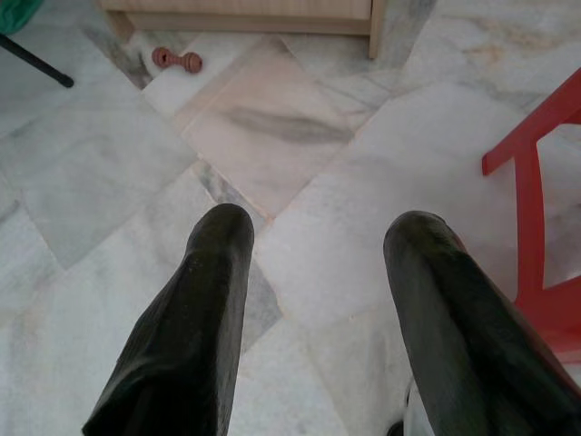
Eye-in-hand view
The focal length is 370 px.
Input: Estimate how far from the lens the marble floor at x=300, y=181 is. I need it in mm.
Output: The depth is 667 millimeters.
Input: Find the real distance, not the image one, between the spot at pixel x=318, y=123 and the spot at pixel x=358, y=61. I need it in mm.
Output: Just about 168 millimeters.
